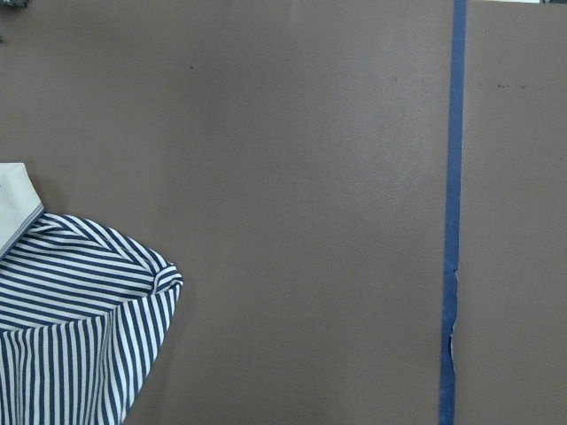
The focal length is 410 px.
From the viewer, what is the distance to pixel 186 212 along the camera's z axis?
315mm

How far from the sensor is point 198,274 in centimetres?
30.4

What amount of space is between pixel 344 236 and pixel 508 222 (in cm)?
11.7

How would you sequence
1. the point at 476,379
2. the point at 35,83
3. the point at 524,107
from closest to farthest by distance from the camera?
the point at 476,379
the point at 524,107
the point at 35,83

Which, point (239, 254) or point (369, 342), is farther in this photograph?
point (239, 254)

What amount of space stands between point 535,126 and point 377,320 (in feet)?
0.618

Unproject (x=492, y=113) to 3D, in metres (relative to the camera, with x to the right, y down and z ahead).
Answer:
(0.159, -0.075, 0.313)

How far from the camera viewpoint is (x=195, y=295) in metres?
0.300

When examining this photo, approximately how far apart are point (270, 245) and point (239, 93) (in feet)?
0.422

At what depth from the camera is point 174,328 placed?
29.7cm

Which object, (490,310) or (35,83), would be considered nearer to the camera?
(490,310)

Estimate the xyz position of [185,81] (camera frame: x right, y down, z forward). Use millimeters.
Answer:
(-82, -108, 341)

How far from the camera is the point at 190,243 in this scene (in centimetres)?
30.9

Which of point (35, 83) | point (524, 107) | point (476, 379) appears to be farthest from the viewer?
point (35, 83)

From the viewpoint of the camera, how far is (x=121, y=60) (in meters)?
0.351

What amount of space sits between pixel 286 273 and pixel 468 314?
12.8cm

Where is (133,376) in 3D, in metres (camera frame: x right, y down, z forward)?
(-0.104, 0.114, 0.281)

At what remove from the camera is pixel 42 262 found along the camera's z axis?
312mm

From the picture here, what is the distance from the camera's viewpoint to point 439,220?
29.7 cm

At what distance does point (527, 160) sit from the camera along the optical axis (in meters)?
0.302

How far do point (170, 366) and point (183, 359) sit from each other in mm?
11

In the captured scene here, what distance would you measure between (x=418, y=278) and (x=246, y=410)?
149 mm

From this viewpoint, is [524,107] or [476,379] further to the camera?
[524,107]
